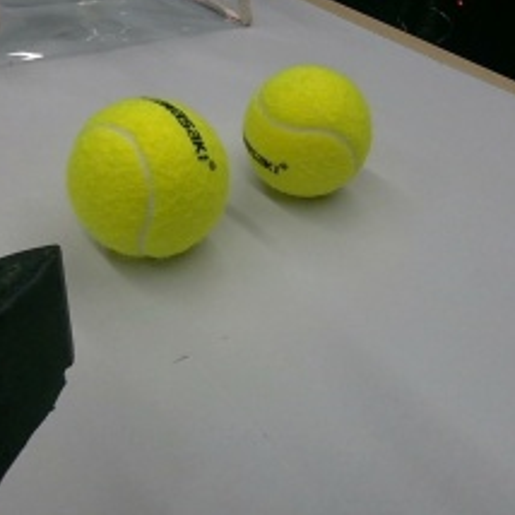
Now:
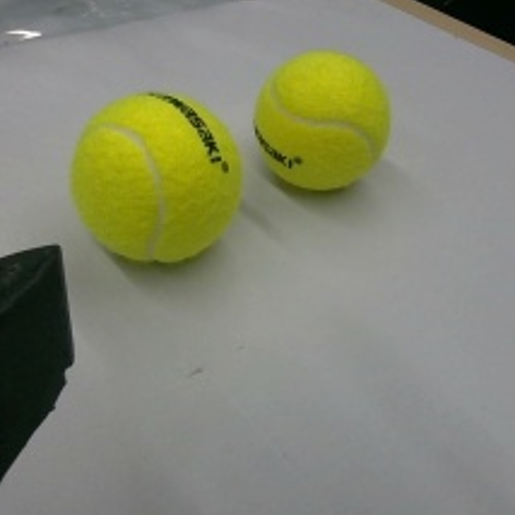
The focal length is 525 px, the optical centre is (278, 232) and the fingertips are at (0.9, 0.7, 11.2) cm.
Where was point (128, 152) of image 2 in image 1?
[121, 148]
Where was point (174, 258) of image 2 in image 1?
[164, 253]
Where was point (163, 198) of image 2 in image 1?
[153, 191]
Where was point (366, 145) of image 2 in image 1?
[349, 152]
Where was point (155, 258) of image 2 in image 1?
[146, 253]
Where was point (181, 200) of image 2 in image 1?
[170, 194]
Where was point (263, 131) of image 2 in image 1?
[251, 139]
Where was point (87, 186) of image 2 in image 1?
[82, 180]
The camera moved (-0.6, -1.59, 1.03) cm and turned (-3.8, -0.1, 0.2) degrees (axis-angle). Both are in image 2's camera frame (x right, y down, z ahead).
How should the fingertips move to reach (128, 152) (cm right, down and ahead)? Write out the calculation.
Match in image 1: (121, 148)
Lens distortion: small
With the camera's turn undone = (121, 148) rotated by (3.8, 0.1, -0.2) degrees = (120, 112)
Disparity in y = 112 - 152 = -40 px
Pixels from centre = 112 - 232 = -120 px
Depth = (focal length × move down - pixels from centre × move ahead) / disparity = (525 × (-1.59) - (-120) × 1.03) / (-40) = (-834.75 - (-123.6)) / (-40) = -711.15 / (-40) = 17.8 cm
Right of the camera = (x - centre x) × depth / focal length = (128 - 278) × 17.8 / 525 = -5.1 cm
Down from the camera = (y - centre y) × depth / focal length = (152 - 232) × 17.8 / 525 = -2.7 cm
Offset = (right, down, depth) - fingertips = (-5.1, -2.7, 17.8) - (0.9, 0.7, 11.2) = (-6.0, -3.4, 6.6) cm
Between the fingers? no
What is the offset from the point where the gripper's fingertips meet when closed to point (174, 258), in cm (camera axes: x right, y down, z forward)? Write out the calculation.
Match in image 1: (164, 253)
Lens distortion: small
With the camera's turn undone = (164, 253) rotated by (3.8, 0.1, -0.2) degrees = (165, 219)
Disparity in y = 219 - 258 = -39 px
Pixels from centre = 219 - 232 = -13 px
Depth = (focal length × move down - pixels from centre × move ahead) / disparity = (525 × (-1.59) - (-13) × 1.03) / (-39) = (-834.75 - (-13.39)) / (-39) = -821.36 / (-39) = 21.1 cm
Right of the camera = (x - centre x) × depth / focal length = (174 - 278) × 21.1 / 525 = -4.2 cm
Down from the camera = (y - centre y) × depth / focal length = (258 - 232) × 21.1 / 525 = 1.0 cm
Offset = (right, down, depth) - fingertips = (-4.2, 1.0, 21.1) - (0.9, 0.7, 11.2) = (-5.1, 0.3, 9.9) cm
Between the fingers? no
